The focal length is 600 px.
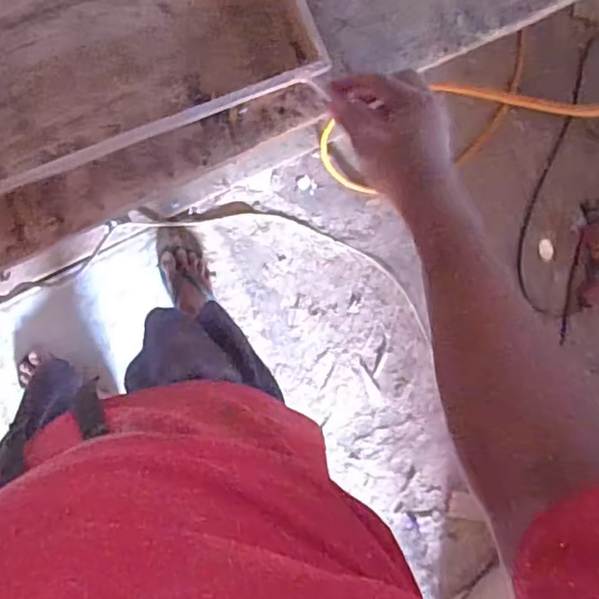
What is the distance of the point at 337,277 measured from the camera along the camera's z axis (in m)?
1.452

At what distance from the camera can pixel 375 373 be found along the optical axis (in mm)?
1490

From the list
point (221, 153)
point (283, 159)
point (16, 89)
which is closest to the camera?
point (16, 89)

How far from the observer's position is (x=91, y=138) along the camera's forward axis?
50.1cm

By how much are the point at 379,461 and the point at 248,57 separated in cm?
115.3

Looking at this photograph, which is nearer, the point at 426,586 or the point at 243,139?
the point at 243,139

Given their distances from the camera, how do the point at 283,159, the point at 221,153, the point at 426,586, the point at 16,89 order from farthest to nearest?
the point at 426,586 → the point at 283,159 → the point at 221,153 → the point at 16,89

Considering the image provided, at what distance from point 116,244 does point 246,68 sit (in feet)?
2.630

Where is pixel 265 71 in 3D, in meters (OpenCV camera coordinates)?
(-0.032, -0.215, 0.545)

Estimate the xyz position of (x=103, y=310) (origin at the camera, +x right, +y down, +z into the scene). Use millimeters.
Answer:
(-432, 24, 1295)

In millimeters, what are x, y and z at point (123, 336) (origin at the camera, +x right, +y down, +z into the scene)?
(-391, 80, 1316)

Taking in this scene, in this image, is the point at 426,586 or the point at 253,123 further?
the point at 426,586

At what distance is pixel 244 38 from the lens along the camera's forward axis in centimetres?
53.5

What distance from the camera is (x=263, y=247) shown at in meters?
1.376

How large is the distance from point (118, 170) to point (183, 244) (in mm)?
778

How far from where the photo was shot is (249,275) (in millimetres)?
1360

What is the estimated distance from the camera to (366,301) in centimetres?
147.3

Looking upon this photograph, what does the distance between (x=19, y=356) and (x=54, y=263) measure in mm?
217

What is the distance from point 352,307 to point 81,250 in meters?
0.636

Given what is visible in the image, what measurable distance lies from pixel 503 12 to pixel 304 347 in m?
0.927

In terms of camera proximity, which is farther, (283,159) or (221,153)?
(283,159)

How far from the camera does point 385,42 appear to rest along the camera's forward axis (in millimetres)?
584

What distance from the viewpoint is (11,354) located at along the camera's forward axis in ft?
4.050
